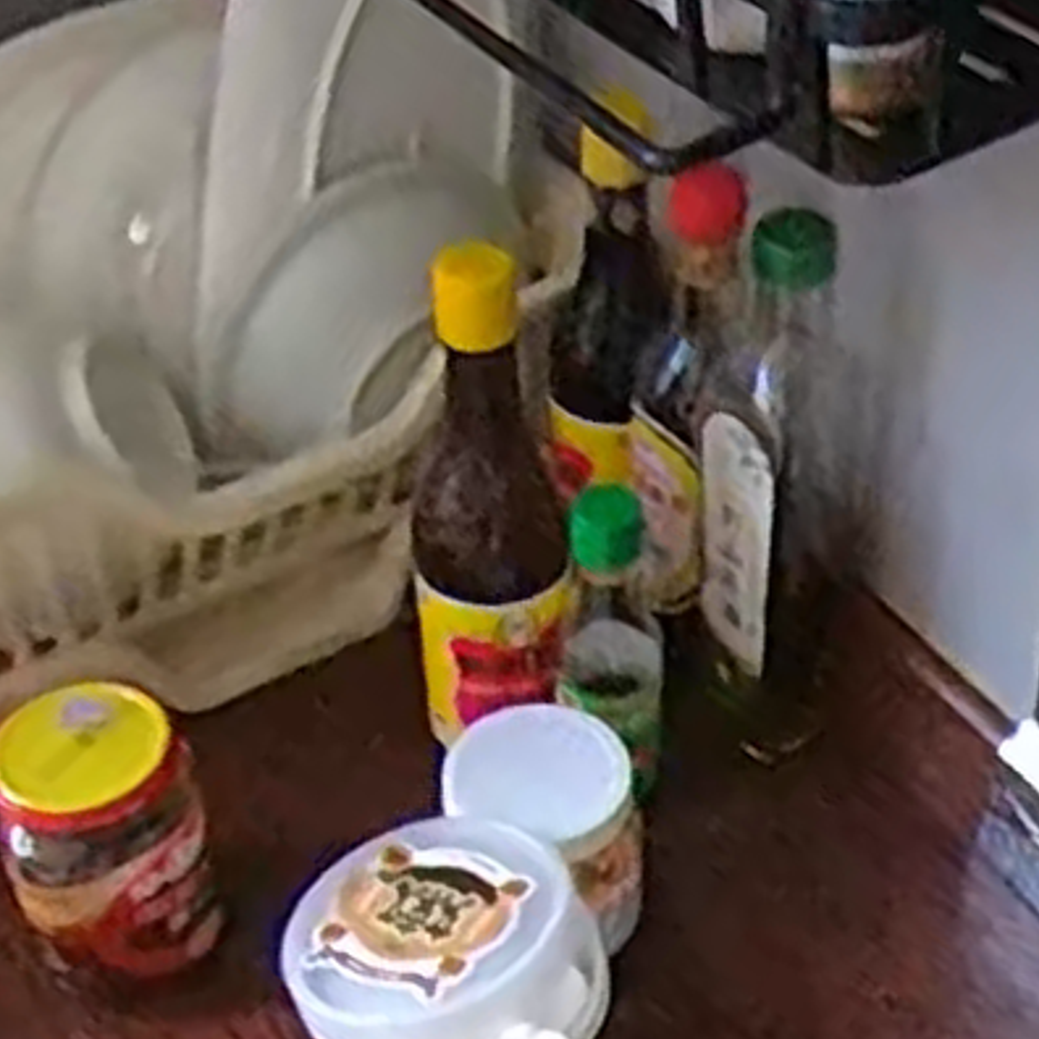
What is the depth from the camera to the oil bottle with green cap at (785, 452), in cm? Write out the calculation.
Edge pixels: (771, 210), (781, 760)
Real span across the view ≈ 23.4 cm
Span in the image = √((781 - 771)² + (760 - 210)²) = 550 px
Focal length ≈ 1690 px
Depth = focal length · real span / span in the image = 1690 · 23.4 / 550 = 71.9 cm
